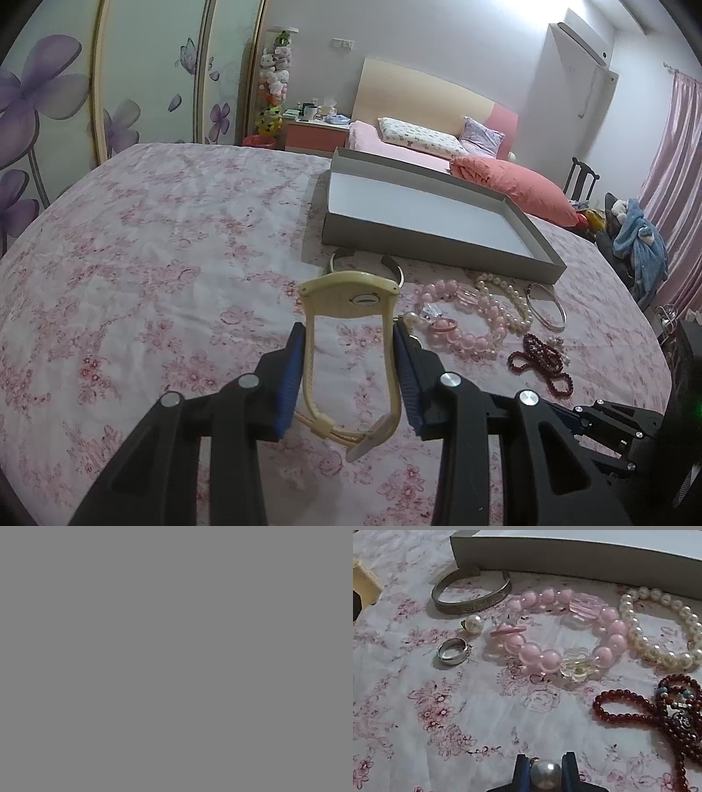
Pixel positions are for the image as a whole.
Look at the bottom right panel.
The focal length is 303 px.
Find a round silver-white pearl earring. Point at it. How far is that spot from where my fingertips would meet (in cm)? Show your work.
Where the fingertips would meet: pixel (548, 770), depth ≈ 12.9 cm
Round silver-white pearl earring: pixel (545, 775), depth ≈ 12.2 cm
Forward = object depth - fingertip depth = 12.2 - 12.9 = -0.7 cm
Right of the fingertips ≈ -0.2 cm
Down from the fingertips ≈ 0.0 cm
Straight-line distance = √(forward² + right² + down²) = √((-0.7)² + (-0.2)² + 0.0²) = 0.7 cm
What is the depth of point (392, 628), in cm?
21.5
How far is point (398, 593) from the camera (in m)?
0.254
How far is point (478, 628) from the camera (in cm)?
19.4
